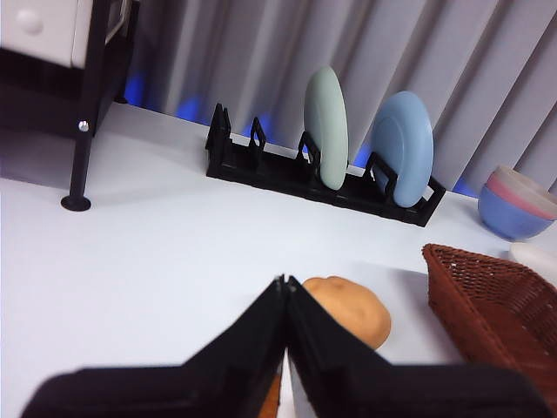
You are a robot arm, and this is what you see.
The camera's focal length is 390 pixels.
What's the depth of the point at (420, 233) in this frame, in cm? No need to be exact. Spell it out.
sixty-eight centimetres
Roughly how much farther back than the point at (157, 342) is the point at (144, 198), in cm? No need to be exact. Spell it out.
sixteen centimetres
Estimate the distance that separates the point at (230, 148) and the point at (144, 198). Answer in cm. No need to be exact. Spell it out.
twenty-one centimetres
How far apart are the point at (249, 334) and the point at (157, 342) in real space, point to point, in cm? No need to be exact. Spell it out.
twenty-five centimetres
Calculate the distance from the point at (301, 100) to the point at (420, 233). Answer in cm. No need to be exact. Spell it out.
thirty-four centimetres
